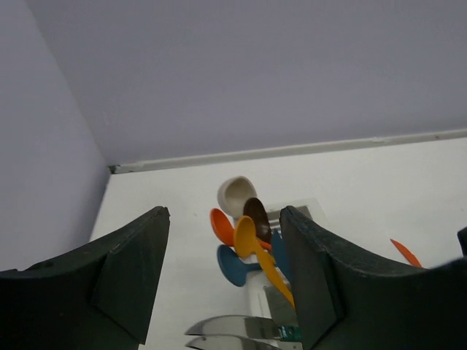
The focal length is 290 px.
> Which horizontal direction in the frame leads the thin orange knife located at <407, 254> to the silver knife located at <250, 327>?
left
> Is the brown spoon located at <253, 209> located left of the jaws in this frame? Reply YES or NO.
NO
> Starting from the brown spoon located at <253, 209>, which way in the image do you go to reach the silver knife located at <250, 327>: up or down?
down
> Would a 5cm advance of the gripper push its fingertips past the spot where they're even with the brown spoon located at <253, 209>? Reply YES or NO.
NO
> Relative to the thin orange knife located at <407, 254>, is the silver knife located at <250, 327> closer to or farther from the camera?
closer
